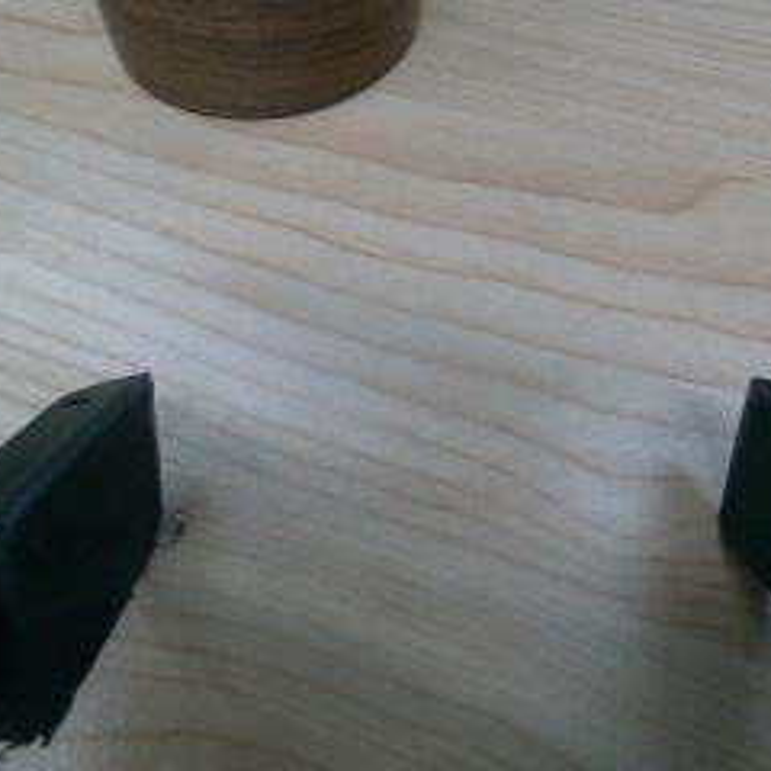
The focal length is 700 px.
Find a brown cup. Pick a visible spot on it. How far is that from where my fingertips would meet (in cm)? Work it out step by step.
Where the fingertips would meet: pixel (426, 425), depth ≈ 11.2 cm
Brown cup: pixel (232, 56), depth ≈ 12.6 cm
Ahead = object depth - fingertip depth = 12.6 - 11.2 = 1.4 cm
Right of the fingertips ≈ -3.4 cm
Down from the fingertips ≈ -6.6 cm
Distance = √(ahead² + right² + down²) = √(1.4² + (-3.4)² + (-6.6)²) = 7.6 cm
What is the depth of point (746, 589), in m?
0.097
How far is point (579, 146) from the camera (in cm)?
13.5
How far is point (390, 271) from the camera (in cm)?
12.2
